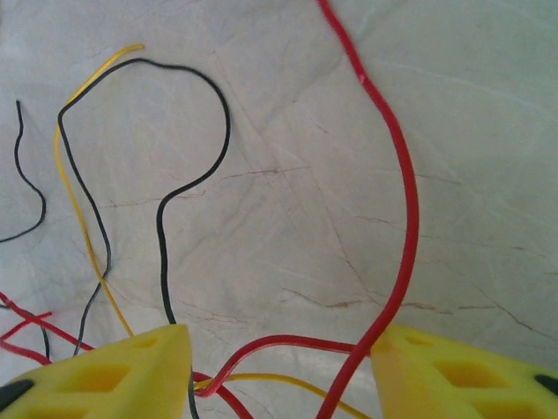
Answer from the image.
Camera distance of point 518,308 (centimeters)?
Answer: It's 9.5 cm away.
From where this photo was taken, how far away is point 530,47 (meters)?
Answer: Point 530,47 sits about 0.092 m away.
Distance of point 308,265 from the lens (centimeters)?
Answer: About 12.6 cm from the camera.
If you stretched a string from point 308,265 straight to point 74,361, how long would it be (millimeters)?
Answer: Best guess: 77 mm.
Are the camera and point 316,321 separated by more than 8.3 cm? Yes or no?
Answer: yes
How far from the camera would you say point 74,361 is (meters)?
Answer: 0.070 m, roughly.
